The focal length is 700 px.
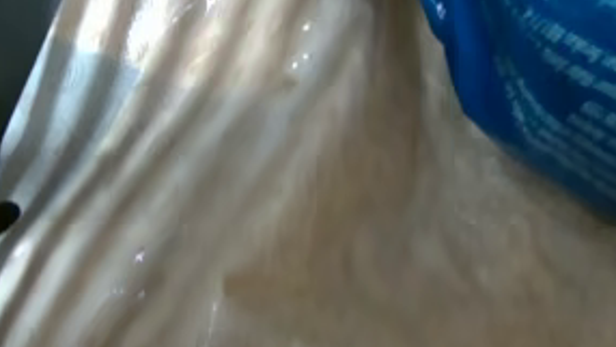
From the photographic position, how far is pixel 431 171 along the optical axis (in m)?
0.134

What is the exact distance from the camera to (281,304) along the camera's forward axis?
12.9 centimetres

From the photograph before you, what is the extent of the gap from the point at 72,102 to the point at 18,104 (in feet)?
0.035

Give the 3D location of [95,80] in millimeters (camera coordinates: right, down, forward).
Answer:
(-41, -18, 137)

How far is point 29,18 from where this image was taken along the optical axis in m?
0.140

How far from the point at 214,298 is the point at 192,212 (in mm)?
17

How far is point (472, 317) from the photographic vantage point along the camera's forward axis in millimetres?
130

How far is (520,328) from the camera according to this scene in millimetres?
130

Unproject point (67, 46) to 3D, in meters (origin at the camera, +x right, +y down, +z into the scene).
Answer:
(-0.046, -0.024, 0.137)

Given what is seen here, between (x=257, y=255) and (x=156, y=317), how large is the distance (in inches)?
0.86

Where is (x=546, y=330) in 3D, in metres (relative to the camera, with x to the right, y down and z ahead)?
(0.045, 0.030, 0.130)

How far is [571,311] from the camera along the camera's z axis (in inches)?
5.11

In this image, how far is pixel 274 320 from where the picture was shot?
0.129m

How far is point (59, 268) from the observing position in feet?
0.430

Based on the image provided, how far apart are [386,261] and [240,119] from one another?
1.52 inches

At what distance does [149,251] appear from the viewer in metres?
0.131
